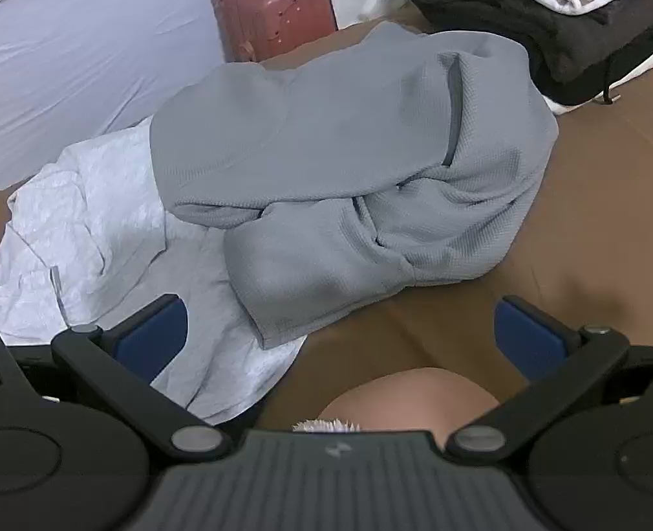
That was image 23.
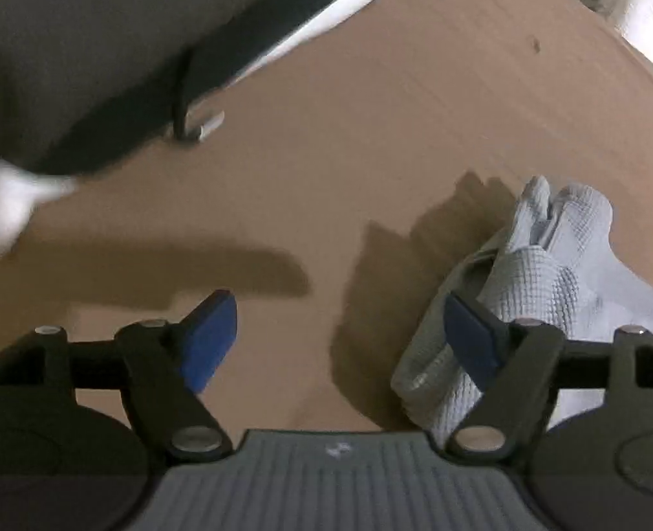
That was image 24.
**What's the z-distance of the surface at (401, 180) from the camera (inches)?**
~9 inches

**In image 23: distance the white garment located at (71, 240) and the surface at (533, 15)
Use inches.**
~21 inches

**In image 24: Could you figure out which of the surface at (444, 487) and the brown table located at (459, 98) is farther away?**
the brown table located at (459, 98)

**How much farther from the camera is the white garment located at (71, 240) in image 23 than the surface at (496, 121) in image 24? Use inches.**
6 inches

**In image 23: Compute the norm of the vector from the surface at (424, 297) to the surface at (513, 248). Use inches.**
~3 inches

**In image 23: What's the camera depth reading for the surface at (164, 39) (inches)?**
~34 inches

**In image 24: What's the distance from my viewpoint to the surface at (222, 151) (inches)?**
~8 inches

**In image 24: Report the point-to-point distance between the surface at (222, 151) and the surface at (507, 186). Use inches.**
~6 inches

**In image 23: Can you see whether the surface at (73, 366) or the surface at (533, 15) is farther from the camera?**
the surface at (533, 15)

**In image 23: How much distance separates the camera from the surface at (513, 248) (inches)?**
~14 inches

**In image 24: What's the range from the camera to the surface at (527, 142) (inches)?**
~11 inches

